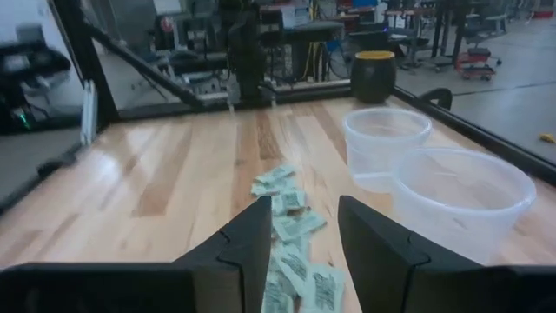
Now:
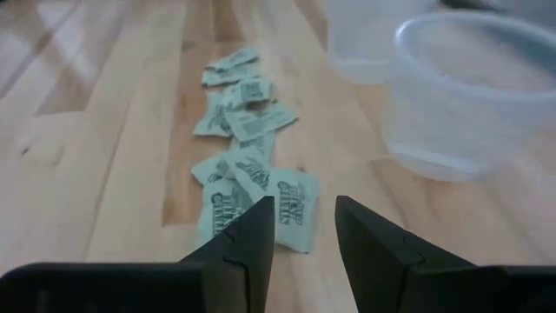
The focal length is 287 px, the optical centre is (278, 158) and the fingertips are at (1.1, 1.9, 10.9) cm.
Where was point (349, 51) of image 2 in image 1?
[363, 167]
